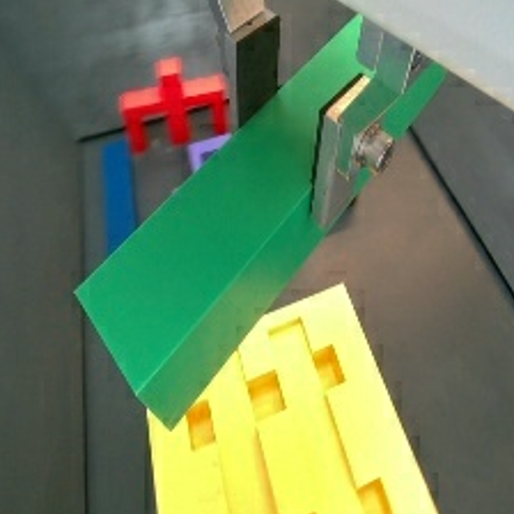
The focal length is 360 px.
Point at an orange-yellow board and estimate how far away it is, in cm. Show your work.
Pixel: (301, 427)
Edges: (158, 500), (391, 404)
Apparent size = √((391 − 158)² + (500 − 404)²) = 252 px
True size ≈ 22.6 cm
Depth = focal length × true size / apparent size = 360 × 22.6 / 252 = 32.3 cm
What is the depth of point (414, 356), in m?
0.43
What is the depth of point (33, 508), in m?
0.32
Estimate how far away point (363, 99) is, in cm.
12.4
